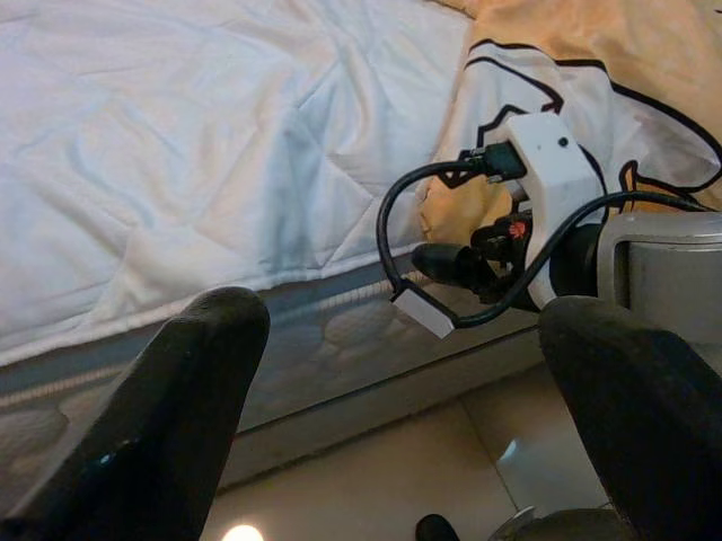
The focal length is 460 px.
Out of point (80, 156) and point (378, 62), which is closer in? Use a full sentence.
In the comparison between point (80, 156) and point (378, 62), the closer to the camera is point (80, 156).
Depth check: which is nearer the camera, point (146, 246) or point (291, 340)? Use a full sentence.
Of point (146, 246) and point (291, 340), the lower depth value goes to point (146, 246).
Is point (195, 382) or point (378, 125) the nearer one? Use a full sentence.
Measured from the camera, the closer of point (195, 382) and point (378, 125) is point (195, 382).
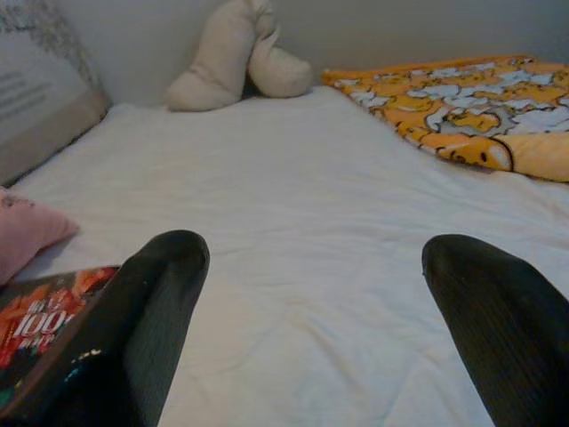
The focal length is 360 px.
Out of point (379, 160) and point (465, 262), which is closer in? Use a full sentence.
In the comparison between point (379, 160) and point (465, 262), the closer to the camera is point (465, 262).
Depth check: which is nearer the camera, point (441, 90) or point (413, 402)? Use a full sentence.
Of point (441, 90) and point (413, 402), the lower depth value goes to point (413, 402).
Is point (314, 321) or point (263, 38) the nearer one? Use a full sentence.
Measured from the camera, the closer of point (314, 321) and point (263, 38) is point (314, 321).
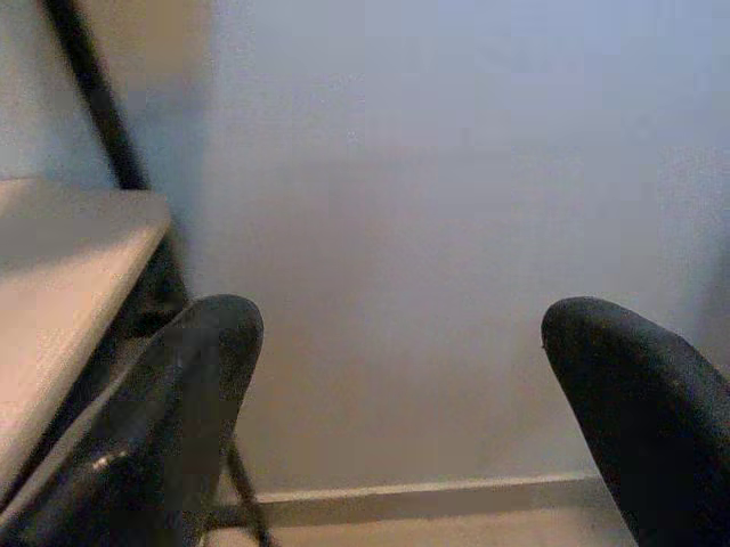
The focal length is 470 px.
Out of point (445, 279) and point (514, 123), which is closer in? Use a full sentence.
In the comparison between point (445, 279) and point (514, 123), the closer to the camera is point (514, 123).
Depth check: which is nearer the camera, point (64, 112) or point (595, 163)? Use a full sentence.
Of point (64, 112) and point (595, 163), the lower depth value goes to point (64, 112).
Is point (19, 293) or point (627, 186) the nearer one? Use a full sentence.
Measured from the camera, the closer of point (19, 293) and point (627, 186) is point (19, 293).
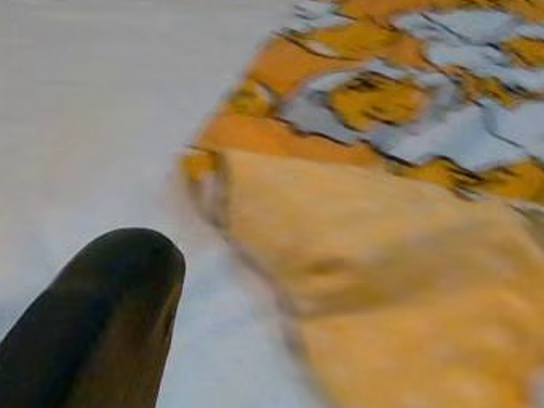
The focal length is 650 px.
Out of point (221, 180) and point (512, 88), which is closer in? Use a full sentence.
In the comparison between point (221, 180) and point (512, 88), the closer to the camera is point (221, 180).
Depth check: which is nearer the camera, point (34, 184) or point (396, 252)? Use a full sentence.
Of point (34, 184) and point (396, 252), the lower depth value goes to point (396, 252).
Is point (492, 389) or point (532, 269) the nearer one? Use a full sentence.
Measured from the camera, the closer of point (492, 389) and point (532, 269) is point (492, 389).
